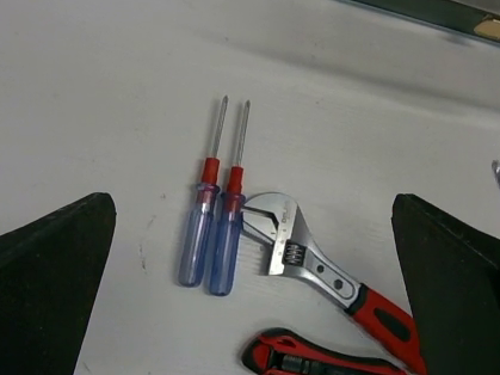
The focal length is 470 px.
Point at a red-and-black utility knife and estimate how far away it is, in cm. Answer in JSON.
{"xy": [279, 355], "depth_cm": 35.8}
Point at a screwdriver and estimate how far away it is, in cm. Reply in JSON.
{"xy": [199, 220], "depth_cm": 37.0}
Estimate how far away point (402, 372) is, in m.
0.385
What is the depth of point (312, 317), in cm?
38.8
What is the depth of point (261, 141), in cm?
41.1
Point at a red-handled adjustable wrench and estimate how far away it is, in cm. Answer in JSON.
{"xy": [273, 220], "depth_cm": 38.5}
